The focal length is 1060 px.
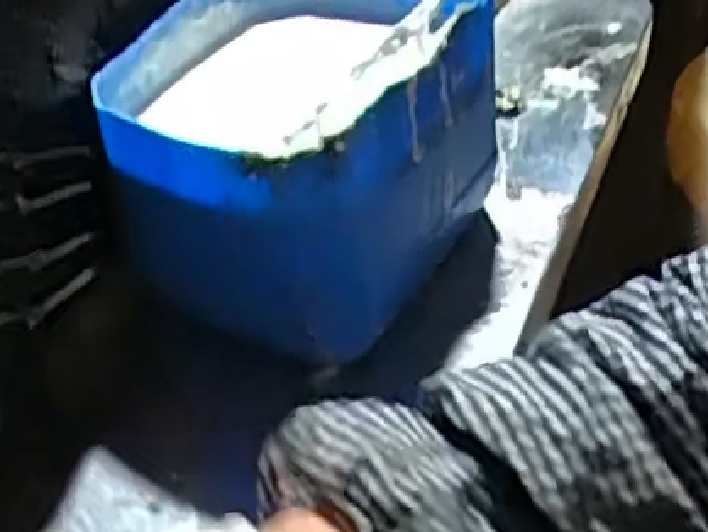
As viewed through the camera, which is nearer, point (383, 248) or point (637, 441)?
point (637, 441)

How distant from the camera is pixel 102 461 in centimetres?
45.9

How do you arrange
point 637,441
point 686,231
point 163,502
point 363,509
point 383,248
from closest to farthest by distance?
1. point 363,509
2. point 637,441
3. point 163,502
4. point 383,248
5. point 686,231

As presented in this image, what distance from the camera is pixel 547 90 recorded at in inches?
27.15

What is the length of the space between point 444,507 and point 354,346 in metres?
0.22

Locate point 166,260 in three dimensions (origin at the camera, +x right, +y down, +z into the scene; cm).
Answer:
(-8.7, -0.3, 48.8)

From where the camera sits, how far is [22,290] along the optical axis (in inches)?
16.31

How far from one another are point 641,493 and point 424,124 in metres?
0.19

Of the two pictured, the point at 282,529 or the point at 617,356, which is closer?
the point at 282,529

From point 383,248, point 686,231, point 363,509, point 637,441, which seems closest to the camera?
point 363,509

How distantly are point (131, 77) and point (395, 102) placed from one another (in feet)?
0.44

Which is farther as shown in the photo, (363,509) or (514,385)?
(514,385)

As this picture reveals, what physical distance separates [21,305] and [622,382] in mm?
229

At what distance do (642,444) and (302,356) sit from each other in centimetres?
21.3

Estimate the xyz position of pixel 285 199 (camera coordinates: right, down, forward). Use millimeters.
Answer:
(-28, -27, 430)

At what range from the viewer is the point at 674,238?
1.55 m

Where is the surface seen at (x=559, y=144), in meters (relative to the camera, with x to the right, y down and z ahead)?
(0.122, -0.072, 0.641)

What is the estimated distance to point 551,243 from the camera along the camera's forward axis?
57.1 centimetres

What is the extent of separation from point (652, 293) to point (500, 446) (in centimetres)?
8.6

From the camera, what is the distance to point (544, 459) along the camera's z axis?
1.104 ft

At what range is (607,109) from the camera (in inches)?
26.19

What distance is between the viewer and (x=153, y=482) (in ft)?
1.49

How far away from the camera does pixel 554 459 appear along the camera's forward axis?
337mm
